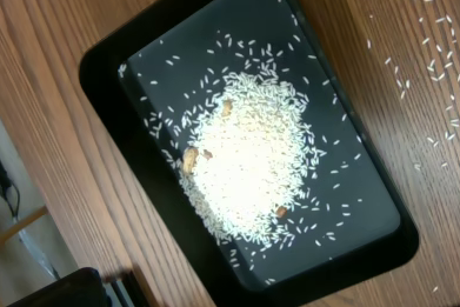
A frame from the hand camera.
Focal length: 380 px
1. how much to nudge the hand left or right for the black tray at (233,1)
45 millimetres left to line up with the black tray.
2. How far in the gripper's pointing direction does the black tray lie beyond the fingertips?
About 267 millimetres, forward only.
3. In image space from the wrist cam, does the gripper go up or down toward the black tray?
The gripper should go up.
